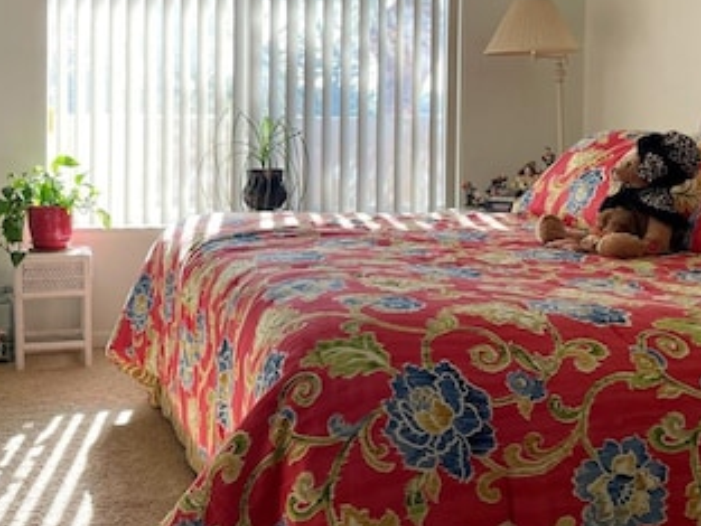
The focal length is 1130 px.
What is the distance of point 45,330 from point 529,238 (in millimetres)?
2360

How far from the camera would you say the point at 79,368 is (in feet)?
14.7

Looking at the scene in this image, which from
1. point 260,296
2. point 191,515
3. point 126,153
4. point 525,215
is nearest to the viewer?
point 191,515

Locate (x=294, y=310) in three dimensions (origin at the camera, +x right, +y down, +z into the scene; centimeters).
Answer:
(-11, 9, 215)

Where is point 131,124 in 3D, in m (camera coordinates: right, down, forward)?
(-0.95, -0.60, 4.85)

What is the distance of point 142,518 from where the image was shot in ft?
9.66

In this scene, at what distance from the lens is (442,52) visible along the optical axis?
17.1 feet

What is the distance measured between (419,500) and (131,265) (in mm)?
3265

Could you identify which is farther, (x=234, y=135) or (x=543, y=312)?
(x=234, y=135)

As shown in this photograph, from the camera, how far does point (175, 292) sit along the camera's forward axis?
3304 millimetres

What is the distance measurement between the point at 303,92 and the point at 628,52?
1415 millimetres

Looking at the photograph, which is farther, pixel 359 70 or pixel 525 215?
pixel 359 70

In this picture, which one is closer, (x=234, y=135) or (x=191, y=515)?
(x=191, y=515)

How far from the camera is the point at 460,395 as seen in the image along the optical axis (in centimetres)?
188

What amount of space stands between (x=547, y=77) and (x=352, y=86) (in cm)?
92

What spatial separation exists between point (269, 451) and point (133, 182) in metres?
3.22

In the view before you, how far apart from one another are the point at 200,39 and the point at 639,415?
11.1 feet

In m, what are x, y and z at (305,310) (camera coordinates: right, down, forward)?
(-0.08, 0.09, 2.13)

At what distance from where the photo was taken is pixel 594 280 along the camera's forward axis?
2.58 m

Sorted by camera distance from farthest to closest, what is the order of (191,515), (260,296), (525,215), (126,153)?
1. (126,153)
2. (525,215)
3. (260,296)
4. (191,515)

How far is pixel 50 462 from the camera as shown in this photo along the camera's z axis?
11.0 ft

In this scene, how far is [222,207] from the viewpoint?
502 cm

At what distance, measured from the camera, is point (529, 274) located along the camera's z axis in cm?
265
